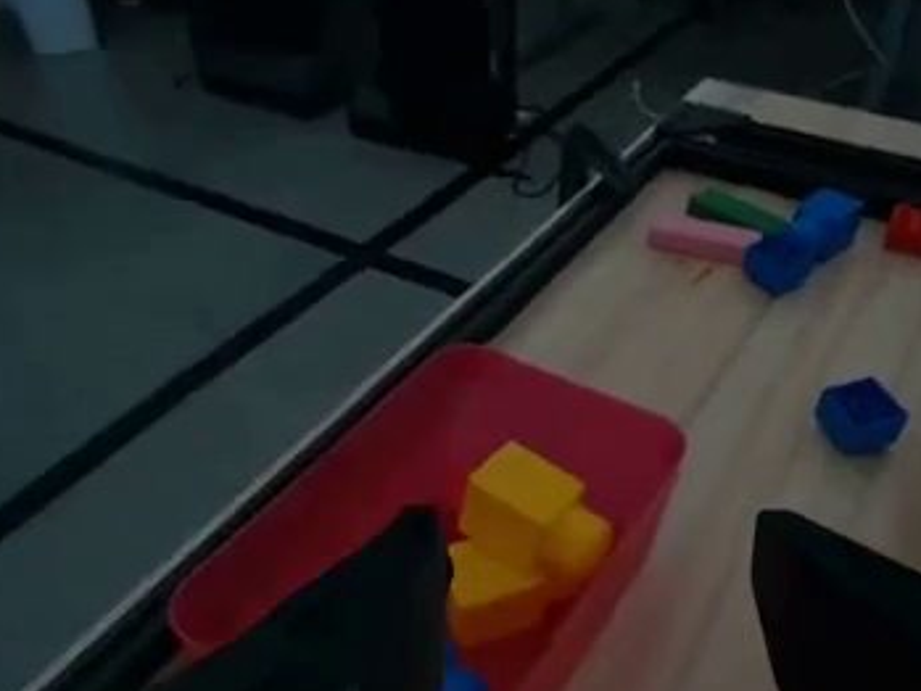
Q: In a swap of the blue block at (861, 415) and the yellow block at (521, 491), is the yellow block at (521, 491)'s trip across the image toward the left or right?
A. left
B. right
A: B. right
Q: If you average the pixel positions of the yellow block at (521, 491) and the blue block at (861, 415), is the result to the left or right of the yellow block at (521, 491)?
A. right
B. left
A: A. right
